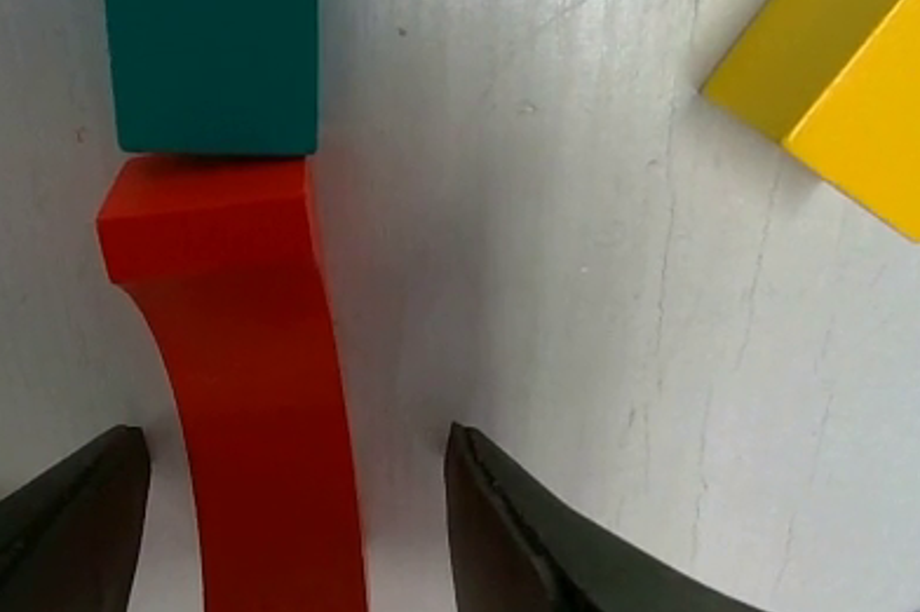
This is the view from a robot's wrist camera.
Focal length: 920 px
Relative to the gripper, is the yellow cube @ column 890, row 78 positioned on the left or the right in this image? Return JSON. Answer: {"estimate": "right"}
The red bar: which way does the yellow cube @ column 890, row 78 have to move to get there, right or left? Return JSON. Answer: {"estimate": "left"}
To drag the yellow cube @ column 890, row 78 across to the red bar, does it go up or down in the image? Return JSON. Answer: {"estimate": "down"}
